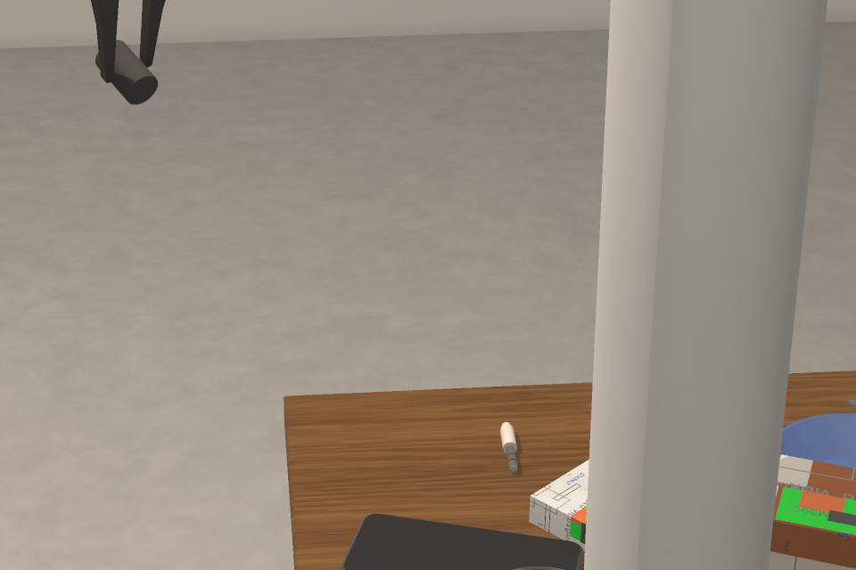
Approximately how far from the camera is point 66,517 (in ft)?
7.43

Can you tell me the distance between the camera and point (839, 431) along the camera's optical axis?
125.3 centimetres

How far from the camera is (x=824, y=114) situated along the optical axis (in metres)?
3.78

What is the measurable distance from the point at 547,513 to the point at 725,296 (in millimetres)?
694

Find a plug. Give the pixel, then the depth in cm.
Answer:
(509, 444), 124.0 cm

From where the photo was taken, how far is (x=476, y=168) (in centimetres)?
344.5

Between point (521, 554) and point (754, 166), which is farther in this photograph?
point (521, 554)

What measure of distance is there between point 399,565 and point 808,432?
0.35 meters

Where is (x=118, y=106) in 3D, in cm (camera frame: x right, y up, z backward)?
(-71.9, 41.5, -375.5)

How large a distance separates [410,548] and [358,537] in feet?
0.12

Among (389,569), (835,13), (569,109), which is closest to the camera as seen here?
(389,569)

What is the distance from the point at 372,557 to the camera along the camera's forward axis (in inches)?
43.58

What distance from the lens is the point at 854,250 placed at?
310.1 cm

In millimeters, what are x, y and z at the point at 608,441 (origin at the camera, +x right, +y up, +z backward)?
(56, -49, -506)

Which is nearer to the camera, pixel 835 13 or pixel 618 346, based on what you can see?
pixel 618 346

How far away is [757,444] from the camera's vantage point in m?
0.50

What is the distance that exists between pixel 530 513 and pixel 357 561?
135 mm

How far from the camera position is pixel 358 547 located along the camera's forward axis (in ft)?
3.67
